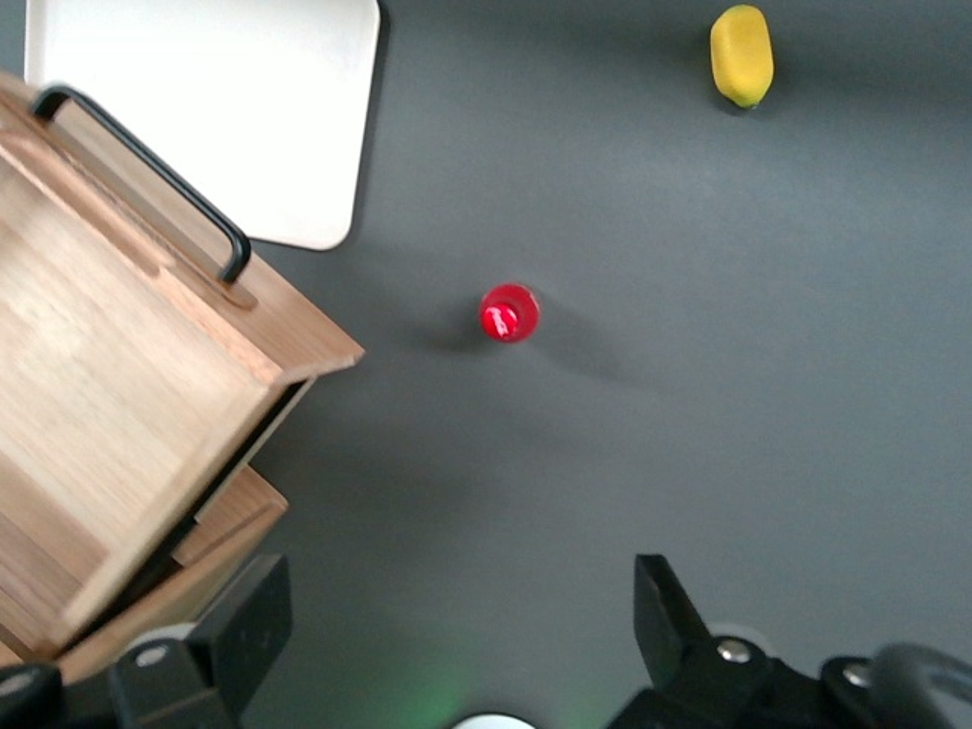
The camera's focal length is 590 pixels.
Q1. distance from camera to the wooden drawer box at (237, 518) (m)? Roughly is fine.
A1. around 0.60m

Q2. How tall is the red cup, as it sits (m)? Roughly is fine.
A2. around 0.19m

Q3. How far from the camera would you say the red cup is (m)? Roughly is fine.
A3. around 0.43m

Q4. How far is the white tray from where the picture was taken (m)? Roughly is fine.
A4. around 0.61m

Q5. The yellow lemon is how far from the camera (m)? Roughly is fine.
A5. around 0.52m

